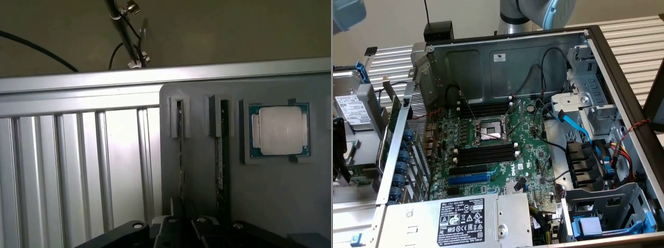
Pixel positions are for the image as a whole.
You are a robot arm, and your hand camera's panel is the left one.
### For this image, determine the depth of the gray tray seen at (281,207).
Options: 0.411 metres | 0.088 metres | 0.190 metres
0.190 metres

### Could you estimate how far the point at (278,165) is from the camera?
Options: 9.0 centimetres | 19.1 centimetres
19.1 centimetres

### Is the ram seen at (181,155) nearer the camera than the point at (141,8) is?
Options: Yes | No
Yes

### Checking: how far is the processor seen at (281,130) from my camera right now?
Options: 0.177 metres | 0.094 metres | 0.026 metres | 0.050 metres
0.177 metres

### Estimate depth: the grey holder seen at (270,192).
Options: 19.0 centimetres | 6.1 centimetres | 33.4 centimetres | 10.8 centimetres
19.0 centimetres

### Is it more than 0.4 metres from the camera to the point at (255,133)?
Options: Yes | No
No

